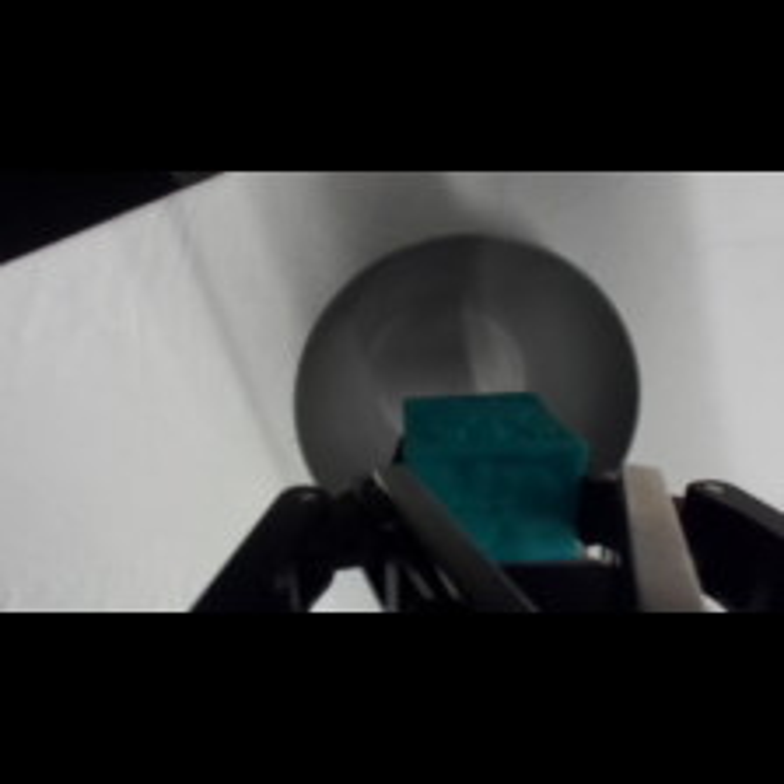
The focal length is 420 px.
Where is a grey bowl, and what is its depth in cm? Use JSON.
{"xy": [456, 313], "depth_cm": 25.8}
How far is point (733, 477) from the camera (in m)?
0.28
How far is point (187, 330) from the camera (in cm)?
26.6
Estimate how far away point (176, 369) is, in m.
0.27
